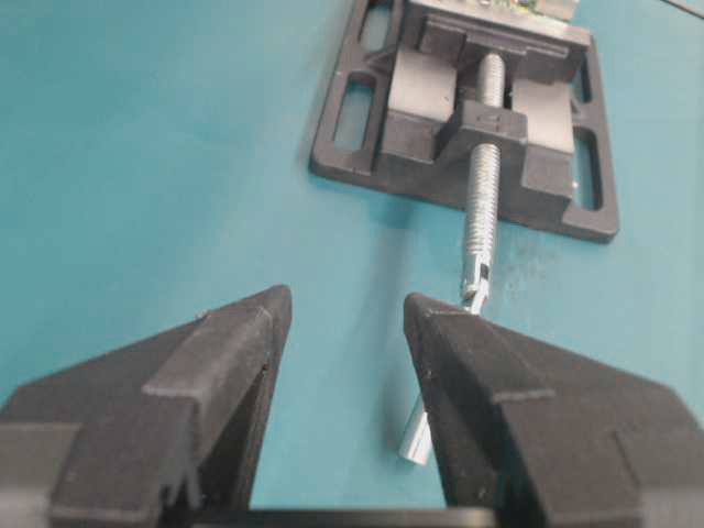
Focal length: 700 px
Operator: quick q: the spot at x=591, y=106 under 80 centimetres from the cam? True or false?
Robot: true
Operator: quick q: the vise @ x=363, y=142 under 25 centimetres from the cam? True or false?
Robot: false
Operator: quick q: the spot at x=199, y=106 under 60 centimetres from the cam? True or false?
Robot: true
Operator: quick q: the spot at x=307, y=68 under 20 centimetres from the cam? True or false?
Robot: false
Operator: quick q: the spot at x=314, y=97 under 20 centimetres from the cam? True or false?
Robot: false
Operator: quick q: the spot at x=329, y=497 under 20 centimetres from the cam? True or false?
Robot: false
